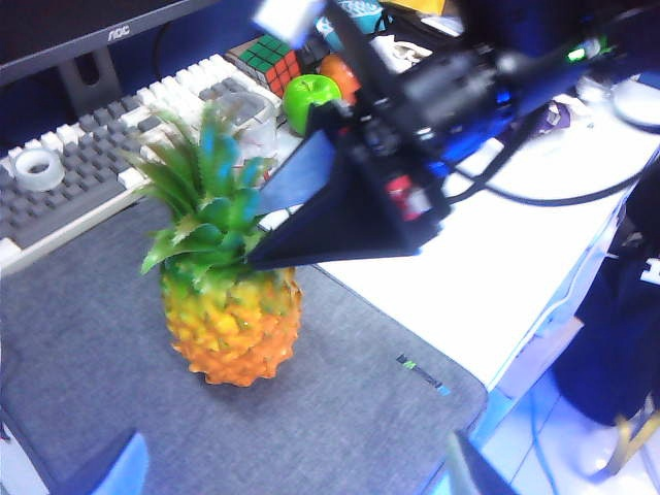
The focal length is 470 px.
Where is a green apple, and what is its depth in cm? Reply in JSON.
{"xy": [307, 90], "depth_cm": 60.9}
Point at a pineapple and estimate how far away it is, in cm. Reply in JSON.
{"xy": [232, 315], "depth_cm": 30.5}
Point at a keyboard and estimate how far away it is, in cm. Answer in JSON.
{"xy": [99, 185], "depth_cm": 51.2}
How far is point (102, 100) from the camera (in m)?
0.587
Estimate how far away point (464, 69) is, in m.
0.231
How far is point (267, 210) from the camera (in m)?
0.291
